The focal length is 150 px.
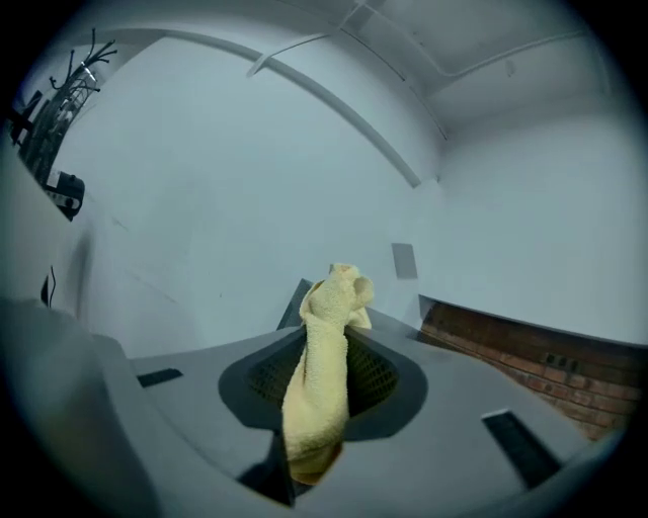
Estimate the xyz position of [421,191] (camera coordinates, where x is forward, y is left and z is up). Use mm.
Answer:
(968, -705, 452)

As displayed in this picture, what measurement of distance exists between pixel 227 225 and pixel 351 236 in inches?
22.26

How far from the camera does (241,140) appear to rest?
1.667ft

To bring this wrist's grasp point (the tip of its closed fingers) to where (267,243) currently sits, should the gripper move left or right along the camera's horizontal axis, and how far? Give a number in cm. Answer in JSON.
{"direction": "left", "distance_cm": 22.6}

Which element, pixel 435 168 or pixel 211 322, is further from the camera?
pixel 435 168

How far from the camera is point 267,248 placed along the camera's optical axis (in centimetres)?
59.1

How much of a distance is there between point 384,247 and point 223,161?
35.87 inches

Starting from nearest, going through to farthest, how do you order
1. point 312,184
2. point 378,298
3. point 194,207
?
point 194,207 → point 312,184 → point 378,298

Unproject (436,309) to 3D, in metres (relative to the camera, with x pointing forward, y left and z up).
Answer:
(0.828, -0.722, -0.365)

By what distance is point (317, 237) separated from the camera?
0.682 metres

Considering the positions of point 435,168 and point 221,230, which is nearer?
point 221,230

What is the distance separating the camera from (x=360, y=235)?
2.592 ft

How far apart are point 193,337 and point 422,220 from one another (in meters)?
1.414

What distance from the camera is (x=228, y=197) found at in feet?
1.677

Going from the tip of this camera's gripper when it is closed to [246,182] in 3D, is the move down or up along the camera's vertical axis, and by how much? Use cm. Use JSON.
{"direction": "up", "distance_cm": 33.5}

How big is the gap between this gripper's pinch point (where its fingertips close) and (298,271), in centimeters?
55.5

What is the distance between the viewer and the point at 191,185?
0.443 meters

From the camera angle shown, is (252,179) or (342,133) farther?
(342,133)

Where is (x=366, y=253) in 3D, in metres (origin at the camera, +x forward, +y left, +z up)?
(0.809, -0.218, -0.002)

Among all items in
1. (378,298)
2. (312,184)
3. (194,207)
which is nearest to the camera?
(194,207)

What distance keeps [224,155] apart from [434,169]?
4.904 feet

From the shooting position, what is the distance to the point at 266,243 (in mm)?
588

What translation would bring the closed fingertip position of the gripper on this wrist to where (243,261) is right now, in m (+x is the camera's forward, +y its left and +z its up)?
(0.444, 0.314, 0.020)

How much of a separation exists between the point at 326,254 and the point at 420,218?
28.93 inches

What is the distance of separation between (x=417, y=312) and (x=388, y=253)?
41.5cm

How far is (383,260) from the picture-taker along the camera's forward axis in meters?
0.870

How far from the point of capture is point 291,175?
2.015 feet
